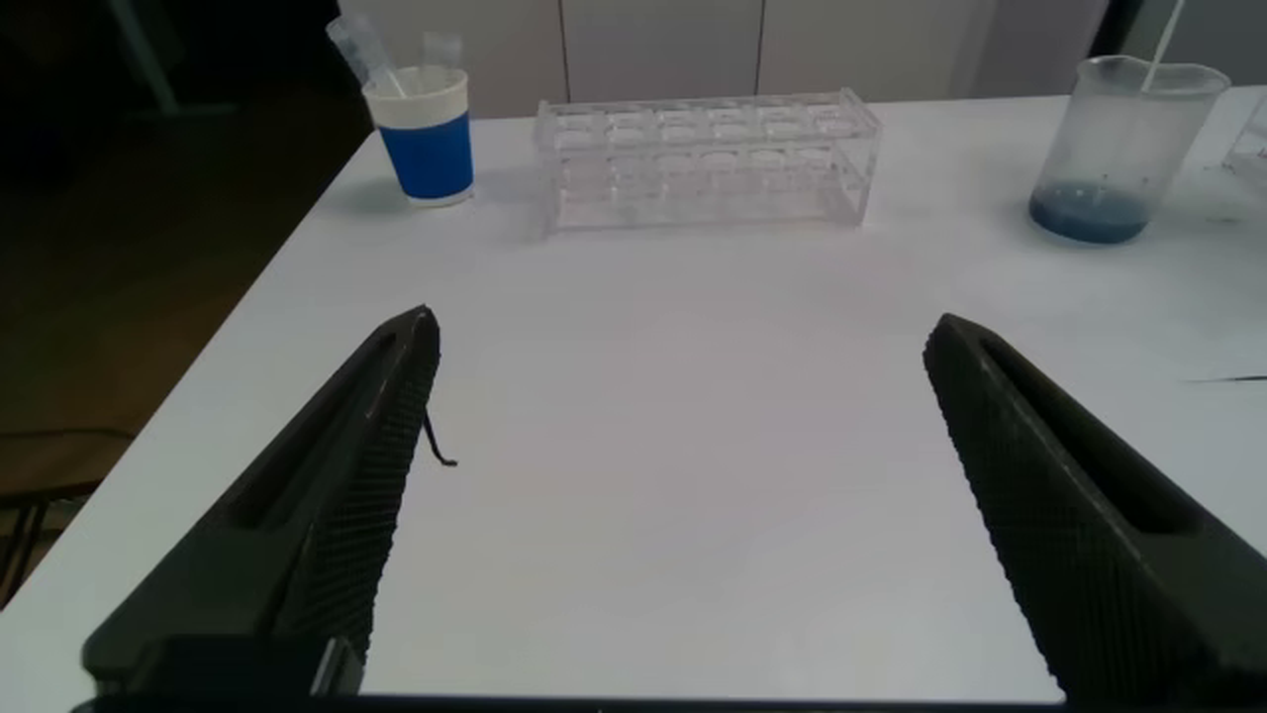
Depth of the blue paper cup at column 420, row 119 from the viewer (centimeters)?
approx. 46.8 centimeters
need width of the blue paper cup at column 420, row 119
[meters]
approx. 0.064 meters
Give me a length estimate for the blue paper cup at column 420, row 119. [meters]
approx. 0.105 meters
